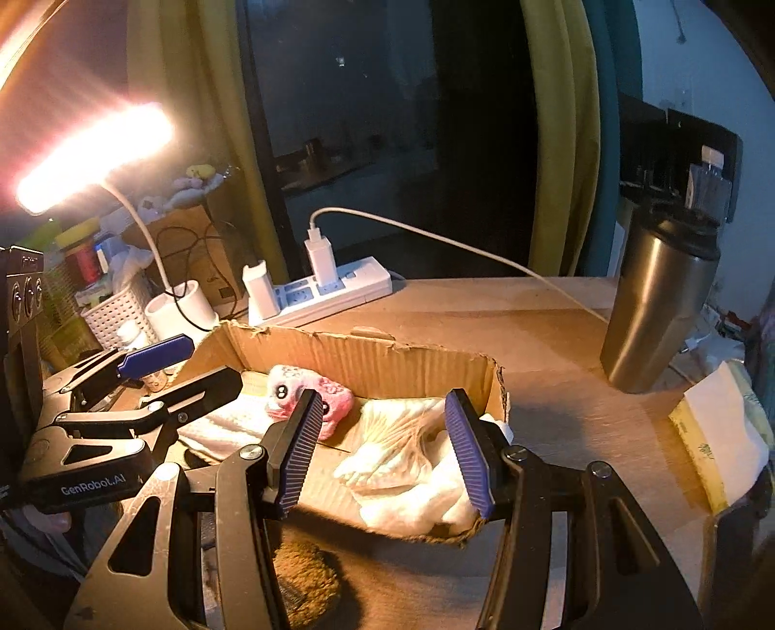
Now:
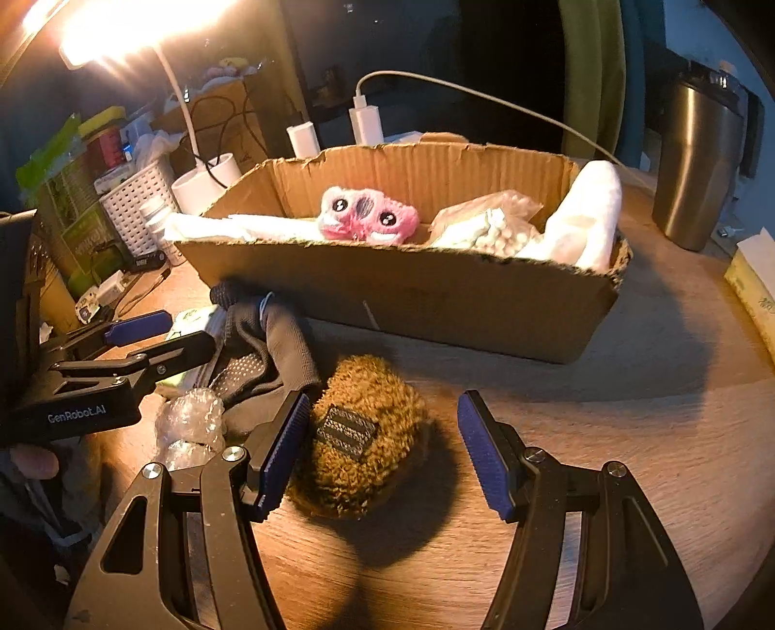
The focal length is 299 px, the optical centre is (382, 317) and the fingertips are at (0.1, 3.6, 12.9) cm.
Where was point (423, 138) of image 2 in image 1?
[353, 332]
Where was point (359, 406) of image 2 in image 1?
[295, 582]
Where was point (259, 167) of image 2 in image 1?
[216, 328]
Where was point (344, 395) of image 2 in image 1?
[286, 571]
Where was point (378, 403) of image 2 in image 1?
[307, 583]
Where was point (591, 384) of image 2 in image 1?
[477, 563]
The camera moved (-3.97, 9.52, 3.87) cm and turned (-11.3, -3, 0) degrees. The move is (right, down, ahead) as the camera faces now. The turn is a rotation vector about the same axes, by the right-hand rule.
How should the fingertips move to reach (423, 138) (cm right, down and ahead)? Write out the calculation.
In image 1: (353, 332)
Lens distortion: too large to triangulate
Depth by eye ≈ 18.6 cm
Right of the camera ≈ 2.9 cm
Down from the camera ≈ -12.8 cm
From the fingertips = (right, down, depth) − fingertips = (2.9, -12.8, 18.6) − (0.1, 3.6, 12.9) = (2.8, -16.4, 5.7) cm
Is that point where the fingertips would close? no
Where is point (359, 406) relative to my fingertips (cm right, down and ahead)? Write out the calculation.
In image 1: (295, 582)
Lens distortion: too large to triangulate
Depth by eye ≈ 10.9 cm
Right of the camera ≈ -0.9 cm
Down from the camera ≈ 3.4 cm
From the fingertips = (right, down, depth) − fingertips = (-0.9, 3.4, 10.9) − (0.1, 3.6, 12.9) = (-1.0, -0.2, -2.0) cm
Is that point where the fingertips would close? yes
